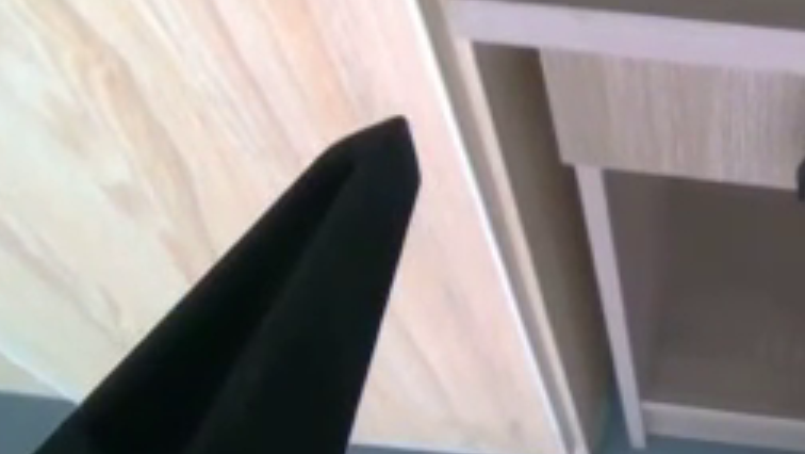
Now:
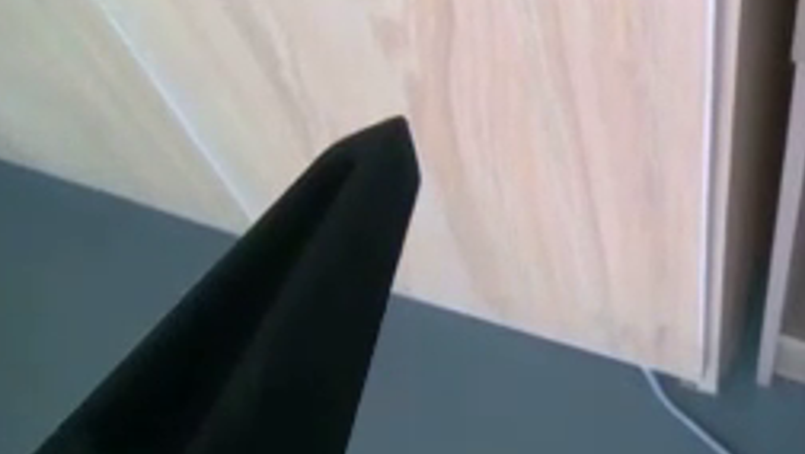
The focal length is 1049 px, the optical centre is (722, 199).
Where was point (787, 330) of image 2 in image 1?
[648, 397]
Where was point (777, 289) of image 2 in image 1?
[625, 364]
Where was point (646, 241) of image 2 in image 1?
[469, 349]
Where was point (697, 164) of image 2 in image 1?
[495, 275]
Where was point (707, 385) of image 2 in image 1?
out of view
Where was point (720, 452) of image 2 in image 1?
out of view
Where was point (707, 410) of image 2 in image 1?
out of view
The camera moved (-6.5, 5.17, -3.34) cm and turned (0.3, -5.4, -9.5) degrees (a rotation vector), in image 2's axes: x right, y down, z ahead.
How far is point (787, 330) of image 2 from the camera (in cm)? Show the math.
Same point in image 1: (648, 397)
Lens distortion: small
With the camera's turn undone = (648, 397) rotated by (-0.3, 5.4, 9.5) degrees = (714, 395)
Shift in x = 714 − 787 = -73 px
Pixels from centre = 714 − 722 = -8 px
Depth = (focal length × move right − pixels from centre × move ahead) / shift = (1049 × (-6.5) − (-8) × (-3.34)) / (-73) = (-6818.5 − 26.72) / (-73) = -6845.22 / (-73) = 93.8 cm
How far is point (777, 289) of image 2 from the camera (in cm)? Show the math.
Same point in image 1: (625, 364)
Lens distortion: small
With the camera's turn undone = (625, 364) rotated by (-0.3, 5.4, 9.5) degrees = (697, 359)
Shift in x = 697 − 777 = -80 px
Pixels from centre = 697 − 722 = -25 px
Depth = (focal length × move right − pixels from centre × move ahead) / shift = (1049 × (-6.5) − (-25) × (-3.34)) / (-80) = (-6818.5 − 83.5) / (-80) = -6902 / (-80) = 86.3 cm
